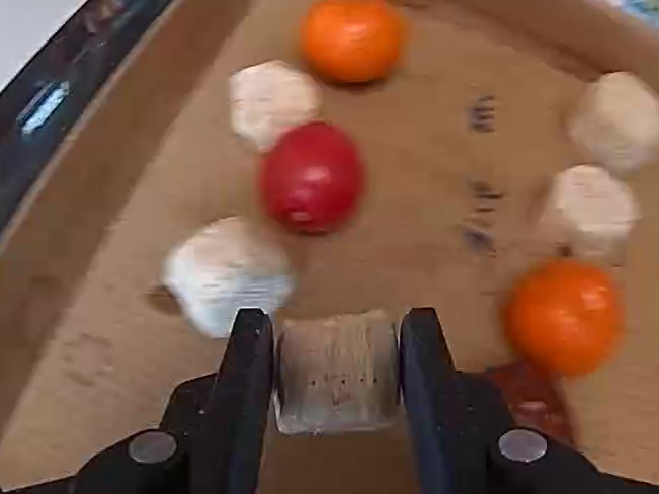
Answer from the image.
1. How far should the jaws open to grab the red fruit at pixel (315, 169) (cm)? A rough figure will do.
about 3 centimeters
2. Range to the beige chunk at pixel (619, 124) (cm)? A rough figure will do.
about 20 centimeters
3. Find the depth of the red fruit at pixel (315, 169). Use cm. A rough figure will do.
about 17 centimeters
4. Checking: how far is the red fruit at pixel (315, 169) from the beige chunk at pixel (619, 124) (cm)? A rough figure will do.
about 11 centimeters
